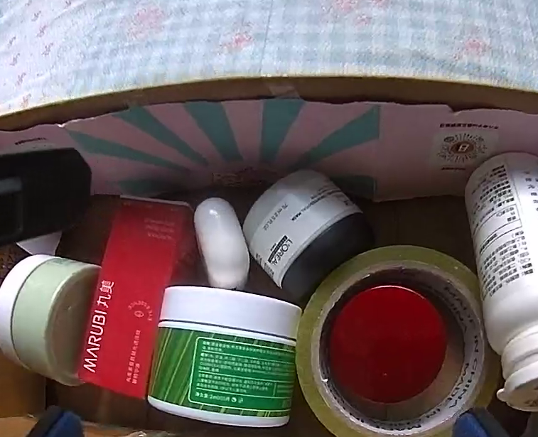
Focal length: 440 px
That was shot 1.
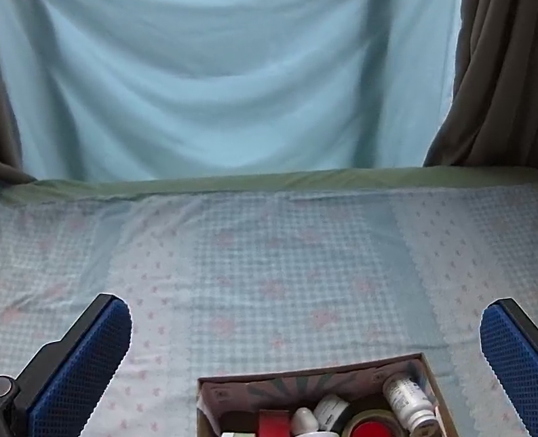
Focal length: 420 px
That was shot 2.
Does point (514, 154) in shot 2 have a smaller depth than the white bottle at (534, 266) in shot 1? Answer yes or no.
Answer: no
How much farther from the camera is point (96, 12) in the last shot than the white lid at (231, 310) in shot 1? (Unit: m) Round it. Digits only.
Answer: 0.76
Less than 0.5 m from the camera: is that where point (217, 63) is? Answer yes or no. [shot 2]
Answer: no
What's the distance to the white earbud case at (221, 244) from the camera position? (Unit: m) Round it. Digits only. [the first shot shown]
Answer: 0.20
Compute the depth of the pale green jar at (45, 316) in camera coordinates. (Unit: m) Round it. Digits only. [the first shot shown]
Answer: 0.19
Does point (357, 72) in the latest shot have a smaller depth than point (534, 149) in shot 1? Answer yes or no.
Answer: no
